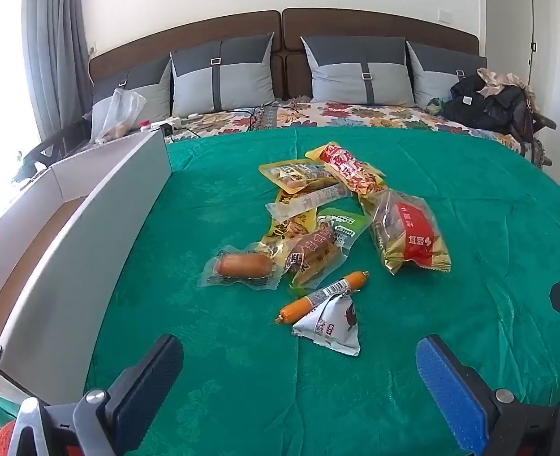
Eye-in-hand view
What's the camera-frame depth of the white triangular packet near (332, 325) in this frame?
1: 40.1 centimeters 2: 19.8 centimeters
2

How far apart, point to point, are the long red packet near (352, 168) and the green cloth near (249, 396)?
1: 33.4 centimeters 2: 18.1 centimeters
1

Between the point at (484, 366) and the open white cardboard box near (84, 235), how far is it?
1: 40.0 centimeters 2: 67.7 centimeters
1

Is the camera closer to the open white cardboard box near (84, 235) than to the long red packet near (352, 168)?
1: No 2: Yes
2

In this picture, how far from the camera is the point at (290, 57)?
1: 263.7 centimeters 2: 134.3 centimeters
2

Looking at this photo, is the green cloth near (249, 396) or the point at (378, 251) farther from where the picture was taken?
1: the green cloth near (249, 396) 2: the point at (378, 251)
2

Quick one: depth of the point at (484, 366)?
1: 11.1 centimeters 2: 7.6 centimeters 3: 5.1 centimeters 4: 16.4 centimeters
4

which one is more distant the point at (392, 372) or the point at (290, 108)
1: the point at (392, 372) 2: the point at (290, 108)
2

